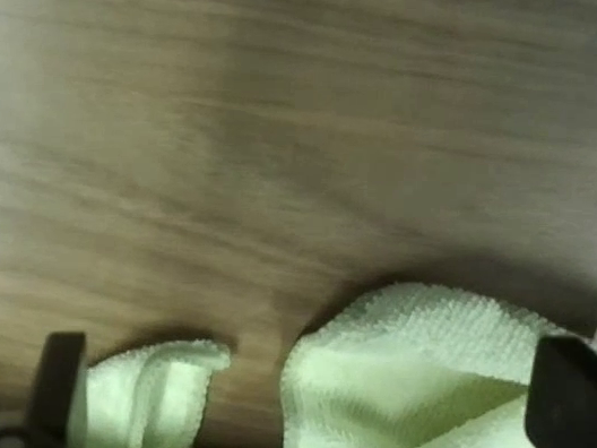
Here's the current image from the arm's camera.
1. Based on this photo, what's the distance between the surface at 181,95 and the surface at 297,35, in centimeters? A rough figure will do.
That's roughly 4 cm.
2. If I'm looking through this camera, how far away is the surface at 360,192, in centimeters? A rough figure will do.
It's about 25 cm away.
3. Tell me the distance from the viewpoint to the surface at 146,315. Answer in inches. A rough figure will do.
Estimated at 10 in.
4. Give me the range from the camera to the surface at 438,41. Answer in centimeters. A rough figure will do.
It's roughly 24 cm from the lens.
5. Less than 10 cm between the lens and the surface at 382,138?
no
